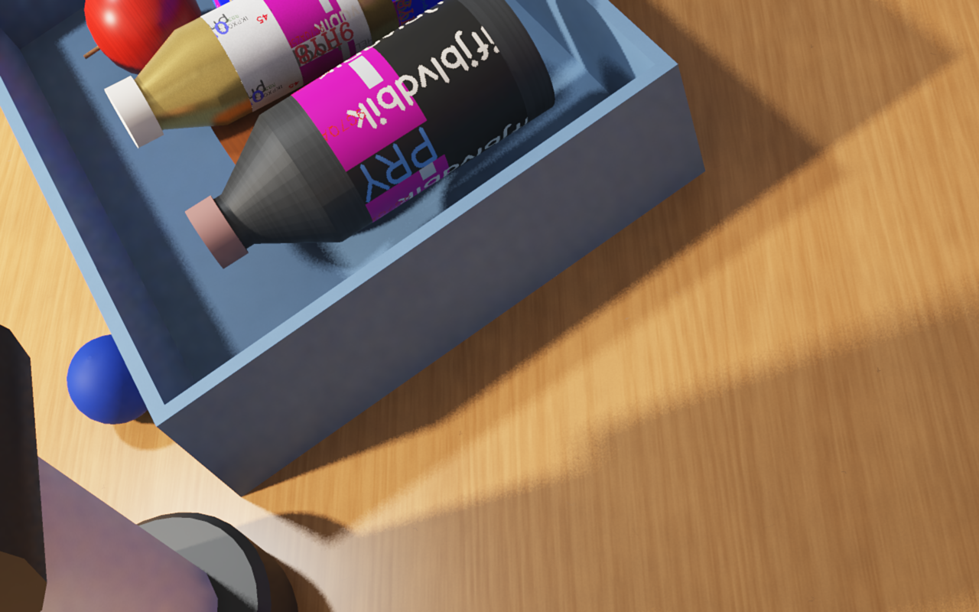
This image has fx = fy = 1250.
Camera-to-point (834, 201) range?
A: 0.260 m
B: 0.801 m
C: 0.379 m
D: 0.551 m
D
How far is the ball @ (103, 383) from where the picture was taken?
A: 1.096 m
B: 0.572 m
B
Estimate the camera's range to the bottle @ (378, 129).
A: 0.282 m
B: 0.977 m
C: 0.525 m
C
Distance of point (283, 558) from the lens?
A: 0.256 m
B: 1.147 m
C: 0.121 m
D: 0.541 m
D
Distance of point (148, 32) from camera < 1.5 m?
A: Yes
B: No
A
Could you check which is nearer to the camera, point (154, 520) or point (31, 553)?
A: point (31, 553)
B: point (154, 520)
A
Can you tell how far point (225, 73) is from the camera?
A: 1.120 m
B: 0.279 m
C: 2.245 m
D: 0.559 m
D
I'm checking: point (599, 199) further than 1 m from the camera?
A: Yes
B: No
B
